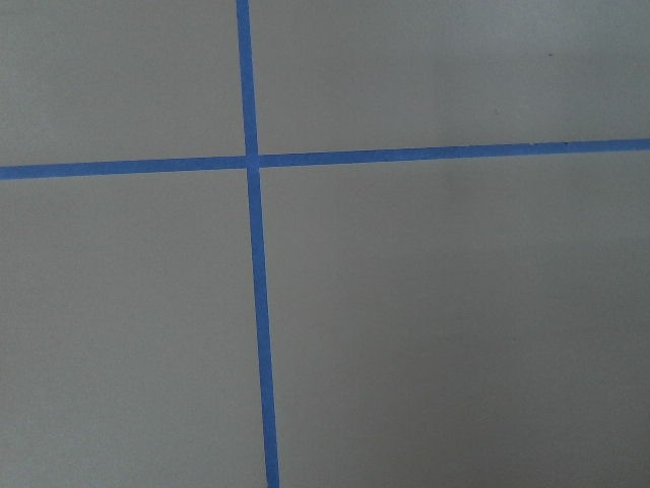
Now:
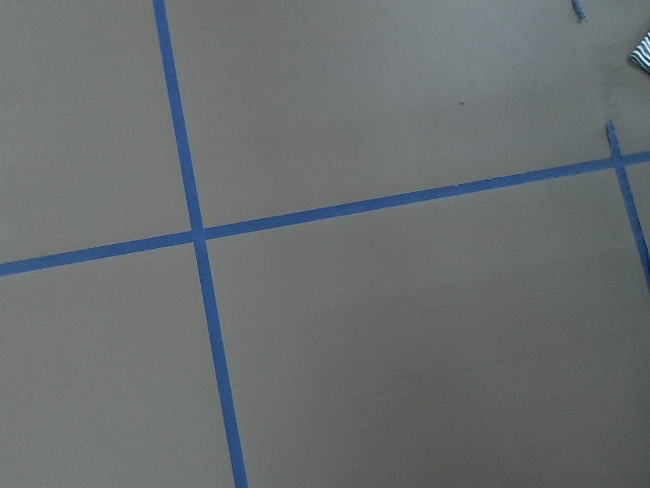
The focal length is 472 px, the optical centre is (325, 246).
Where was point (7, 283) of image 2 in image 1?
[49, 185]
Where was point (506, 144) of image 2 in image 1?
[591, 107]
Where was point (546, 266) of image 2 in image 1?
[613, 243]
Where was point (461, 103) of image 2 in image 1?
[550, 54]
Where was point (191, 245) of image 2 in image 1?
[243, 171]
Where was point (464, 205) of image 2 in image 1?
[537, 167]
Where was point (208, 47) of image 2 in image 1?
out of view
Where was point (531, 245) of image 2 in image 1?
[601, 219]
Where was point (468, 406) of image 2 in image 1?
[509, 376]
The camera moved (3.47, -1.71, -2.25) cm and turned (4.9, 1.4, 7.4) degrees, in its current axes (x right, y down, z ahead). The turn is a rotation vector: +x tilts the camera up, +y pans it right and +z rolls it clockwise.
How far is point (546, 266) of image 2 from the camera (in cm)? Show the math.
In image 1: (613, 243)
Lens distortion: small
With the camera's turn undone = (613, 243) rotated by (-4.9, -1.4, -7.4) degrees = (597, 247)
Shift in x = 597 - 546 = 51 px
Pixels from centre = 597 - 325 = 272 px
Depth = (focal length * move right - pixels from centre * move ahead) / shift = (472 * 3.47 - 272 * (-2.25)) / 51 = (1637.84 - (-612)) / 51 = 2249.84 / 51 = 44.1 cm
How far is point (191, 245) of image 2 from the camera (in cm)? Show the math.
In image 1: (243, 171)
Lens distortion: small
With the camera's turn undone = (243, 171) rotated by (-4.9, -1.4, -7.4) degrees = (226, 223)
Shift in x = 226 - 191 = 35 px
Pixels from centre = 226 - 325 = -99 px
Depth = (focal length * move right - pixels from centre * move ahead) / shift = (472 * 3.47 - (-99) * (-2.25)) / 35 = (1637.84 - 222.75) / 35 = 1415.09 / 35 = 40.4 cm
